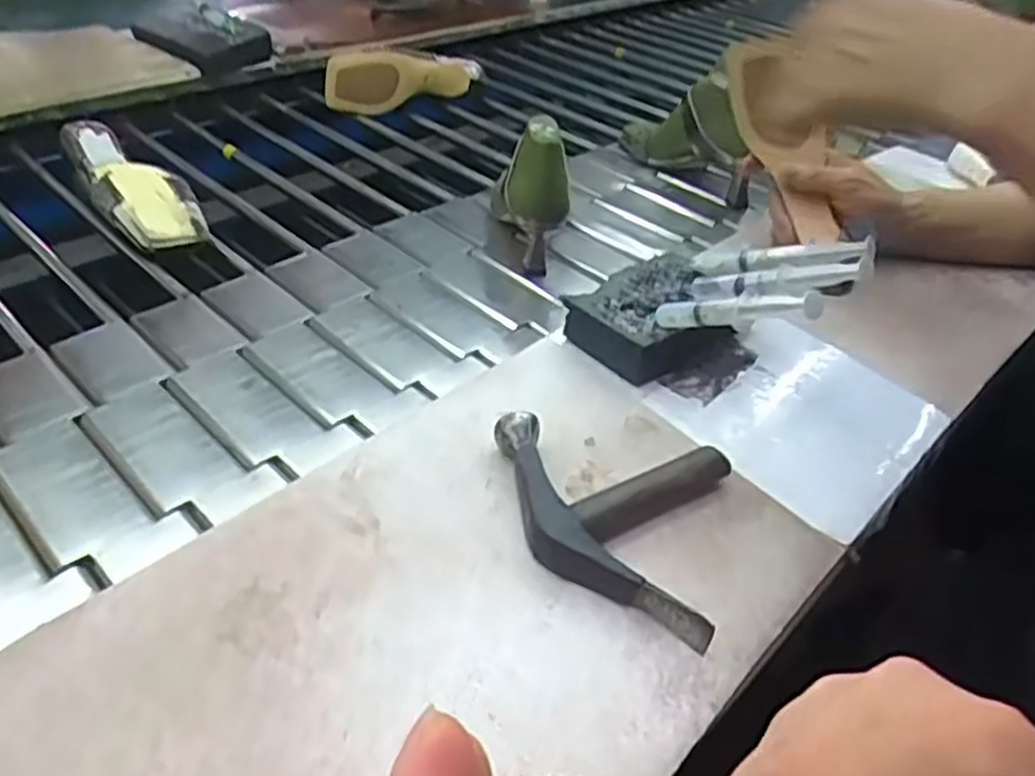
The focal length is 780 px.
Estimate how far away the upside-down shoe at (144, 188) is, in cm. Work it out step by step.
Edge pixels: (65, 124), (197, 244)
Real span parallel to the image plane ≈ 17.9 cm
Span in the image = √((197 - 65)² + (244 - 124)²) = 178 px
Depth = focal length · real span / span in the image = 780 · 17.9 / 178 = 78.4 cm
